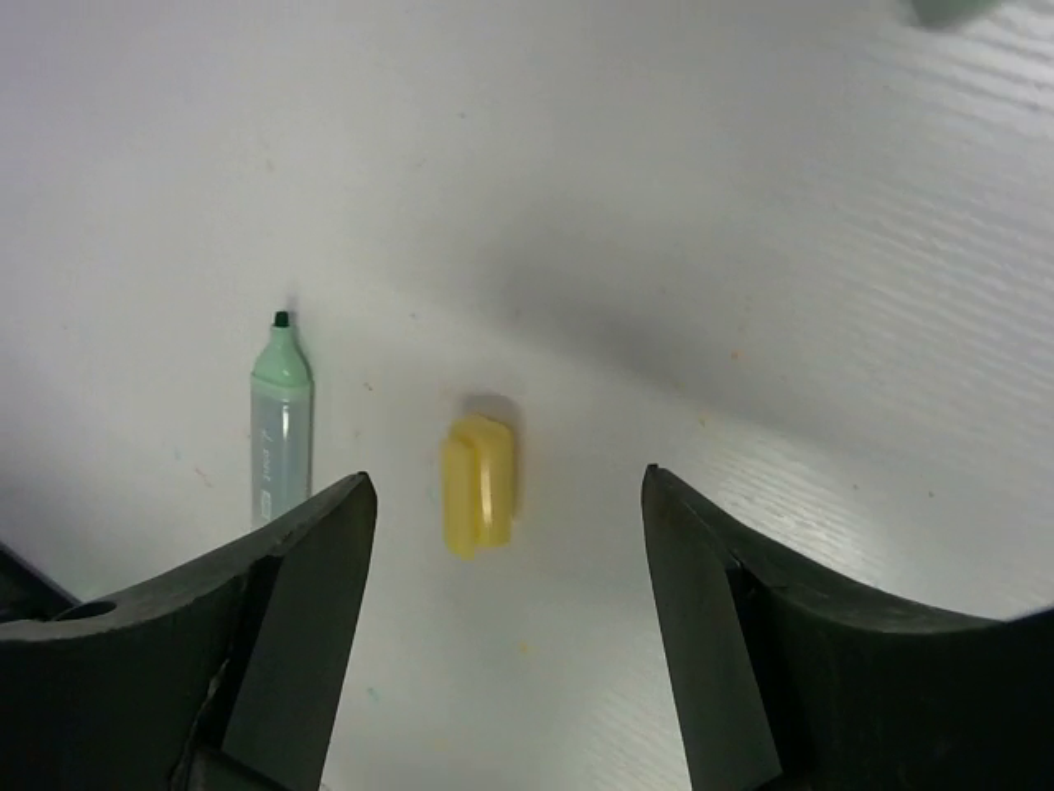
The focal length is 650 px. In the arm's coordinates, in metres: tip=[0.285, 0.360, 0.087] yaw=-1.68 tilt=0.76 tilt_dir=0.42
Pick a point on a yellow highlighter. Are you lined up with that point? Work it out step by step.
Yellow highlighter: pixel (478, 445)
Spot straight below the gripper: (594, 421)
Gap right in the image ≈ -0.033 m
Gap up in the image ≈ -0.008 m
Image right, in the arm's axes = (cos(yaw), sin(yaw)) = (cos(-1.68), sin(-1.68)) = (-0.109, -0.994)
Image up, in the arm's axes = (-sin(yaw), cos(yaw)) = (0.994, -0.109)
Move = gap right · image right + gap up · image up = -0.033 · (-0.109, -0.994) + (-0.008) · (0.994, -0.109) = (-0.004, 0.034) m
Target = tip + move = (0.285, 0.360) + (-0.004, 0.034) = (0.281, 0.394) m
Distance to move = √((-0.004)² + 0.034²) = 0.034 m
Lined up (within 0.02 m)? 0.034 ≥ 0.02, so no
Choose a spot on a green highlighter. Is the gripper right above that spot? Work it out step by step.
Green highlighter: pixel (280, 383)
Spot straight below the gripper: (594, 421)
Gap right in the image ≈ -0.115 m
Gap up in the image ≈ 0.005 m
Image right, in the arm's axes = (cos(yaw), sin(yaw)) = (cos(-1.68), sin(-1.68)) = (-0.109, -0.994)
Image up, in the arm's axes = (-sin(yaw), cos(yaw)) = (0.994, -0.109)
Move = gap right · image right + gap up · image up = -0.115 · (-0.109, -0.994) + 0.005 · (0.994, -0.109) = (0.018, 0.114) m
Target = tip + move = (0.285, 0.360) + (0.018, 0.114) = (0.303, 0.474) m
Distance to move = √(0.018² + 0.114²) = 0.115 m
Lined up (within 0.02 m)? 0.115 ≥ 0.02, so no
